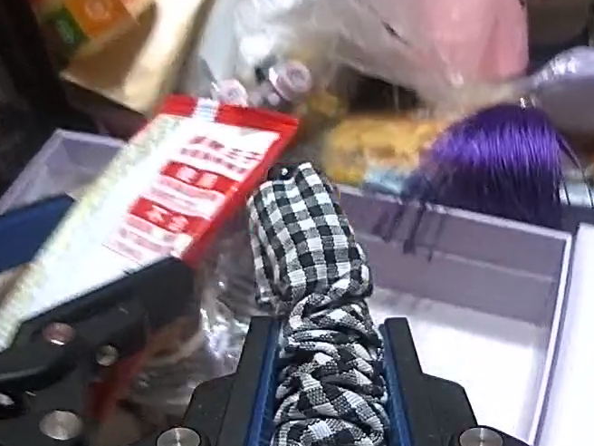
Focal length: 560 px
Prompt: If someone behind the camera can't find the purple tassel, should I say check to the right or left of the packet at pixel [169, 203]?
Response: right

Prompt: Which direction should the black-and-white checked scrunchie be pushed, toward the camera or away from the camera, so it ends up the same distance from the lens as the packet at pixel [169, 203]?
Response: away from the camera

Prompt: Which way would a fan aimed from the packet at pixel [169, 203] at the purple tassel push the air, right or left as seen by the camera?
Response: right

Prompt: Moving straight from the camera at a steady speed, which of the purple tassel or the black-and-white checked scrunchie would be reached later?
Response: the purple tassel

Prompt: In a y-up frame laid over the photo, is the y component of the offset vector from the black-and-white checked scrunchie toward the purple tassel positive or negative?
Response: positive

